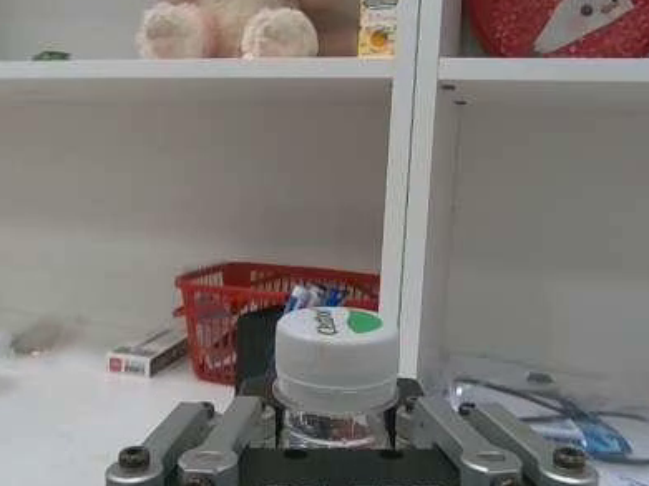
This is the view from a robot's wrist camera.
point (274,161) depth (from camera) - 85 cm
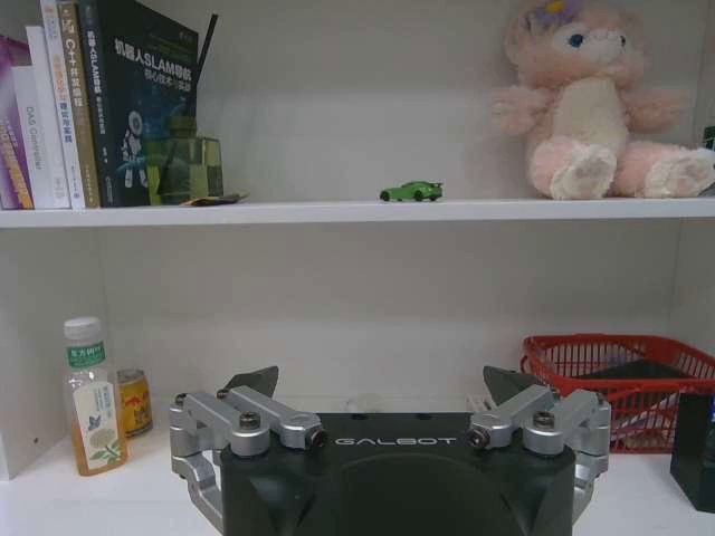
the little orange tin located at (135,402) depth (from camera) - 64 cm
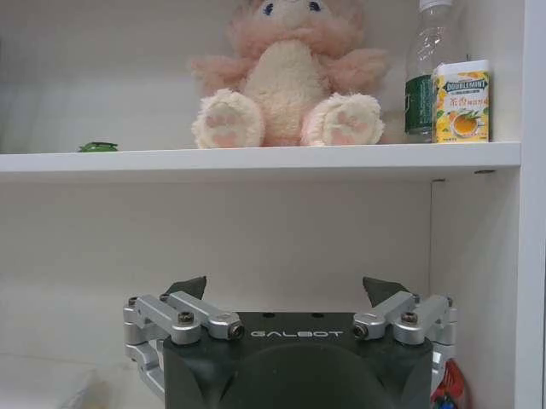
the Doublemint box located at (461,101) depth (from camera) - 30 cm
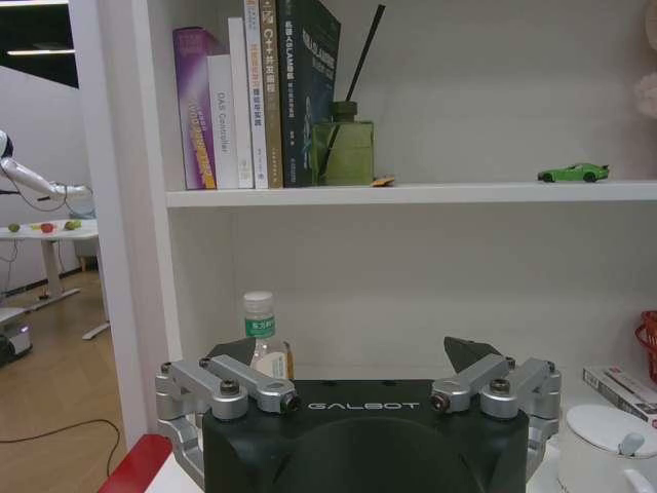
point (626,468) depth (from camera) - 38 cm
